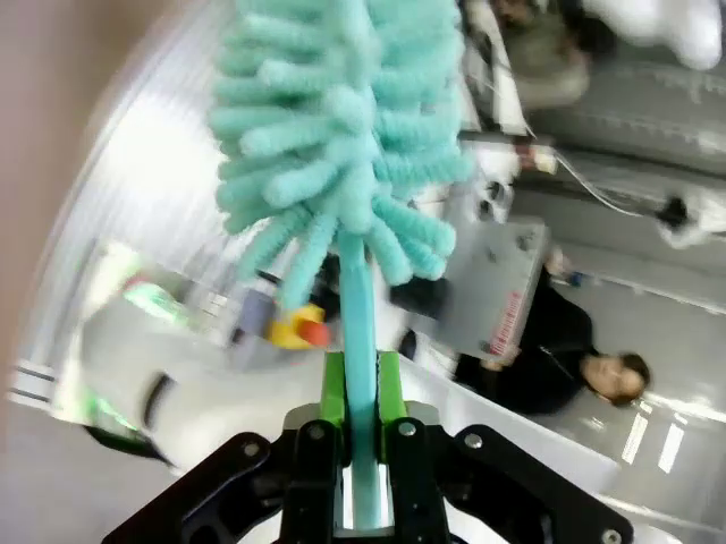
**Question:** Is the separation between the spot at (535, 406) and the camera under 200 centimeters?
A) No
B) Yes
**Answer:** B)

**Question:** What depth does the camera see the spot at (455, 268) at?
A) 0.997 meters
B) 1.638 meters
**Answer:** A)

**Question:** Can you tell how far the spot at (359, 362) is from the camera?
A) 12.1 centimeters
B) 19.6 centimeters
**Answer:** A)

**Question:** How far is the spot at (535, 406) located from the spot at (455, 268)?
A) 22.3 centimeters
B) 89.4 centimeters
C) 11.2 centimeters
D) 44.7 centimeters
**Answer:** B)

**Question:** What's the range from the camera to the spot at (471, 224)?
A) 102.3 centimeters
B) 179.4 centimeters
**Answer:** A)

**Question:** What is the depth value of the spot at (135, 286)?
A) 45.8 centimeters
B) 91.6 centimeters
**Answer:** A)

